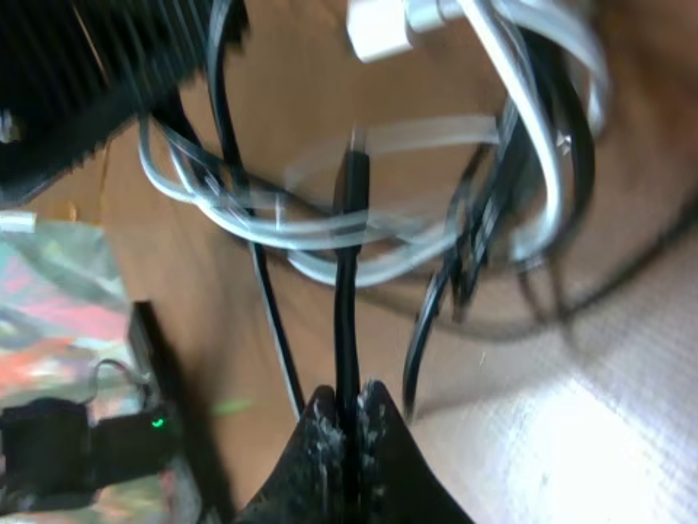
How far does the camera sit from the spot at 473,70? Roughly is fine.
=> It's roughly 9in from the lens.
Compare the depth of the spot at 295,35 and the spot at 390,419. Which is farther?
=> I'd go with the spot at 295,35.
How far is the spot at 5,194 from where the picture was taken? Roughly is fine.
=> 5in.
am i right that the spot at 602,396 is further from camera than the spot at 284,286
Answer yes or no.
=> no
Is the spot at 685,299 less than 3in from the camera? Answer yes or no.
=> no
